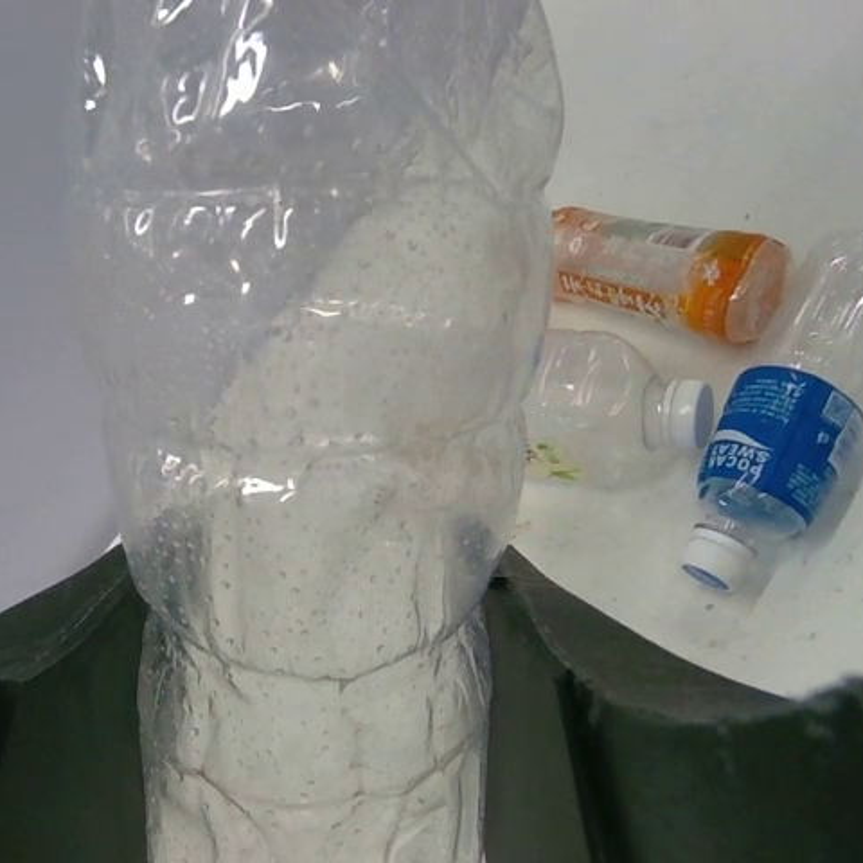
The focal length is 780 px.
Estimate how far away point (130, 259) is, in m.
0.084
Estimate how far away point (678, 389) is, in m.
0.433
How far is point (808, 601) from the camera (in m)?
0.396
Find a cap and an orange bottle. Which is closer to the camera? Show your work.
Cap: pixel (714, 561), depth ≈ 38.8 cm
Orange bottle: pixel (693, 277), depth ≈ 46.5 cm
Depths: 38.8 < 46.5
Closer: cap
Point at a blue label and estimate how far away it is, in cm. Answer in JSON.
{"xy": [788, 427], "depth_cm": 38.4}
